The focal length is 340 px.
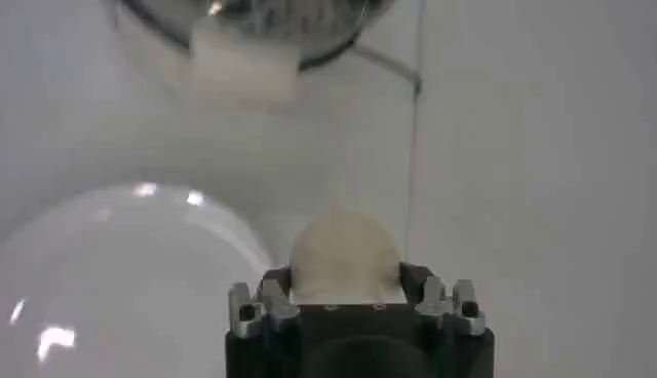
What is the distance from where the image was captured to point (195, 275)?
406 mm

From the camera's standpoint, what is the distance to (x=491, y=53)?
664 mm

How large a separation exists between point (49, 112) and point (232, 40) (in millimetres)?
262

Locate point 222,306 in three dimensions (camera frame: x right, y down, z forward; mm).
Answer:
(-135, 140, 415)

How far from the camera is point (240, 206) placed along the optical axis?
44.0 cm

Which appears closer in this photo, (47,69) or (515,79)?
(47,69)

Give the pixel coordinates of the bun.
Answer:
(344, 250)

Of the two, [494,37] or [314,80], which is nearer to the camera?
[314,80]

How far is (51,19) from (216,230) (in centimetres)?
29.8

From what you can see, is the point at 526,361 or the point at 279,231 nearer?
the point at 279,231

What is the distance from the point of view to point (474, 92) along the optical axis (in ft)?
2.091

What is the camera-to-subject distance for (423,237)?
0.558 meters

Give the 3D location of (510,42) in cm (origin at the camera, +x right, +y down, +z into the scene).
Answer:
(37.4, -31.4, 68.9)

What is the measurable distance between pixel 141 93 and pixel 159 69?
5.6cm

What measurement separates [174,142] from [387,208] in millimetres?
322

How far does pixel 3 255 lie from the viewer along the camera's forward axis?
0.321m

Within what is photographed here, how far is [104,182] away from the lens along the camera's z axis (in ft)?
1.242

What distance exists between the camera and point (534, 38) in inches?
28.30
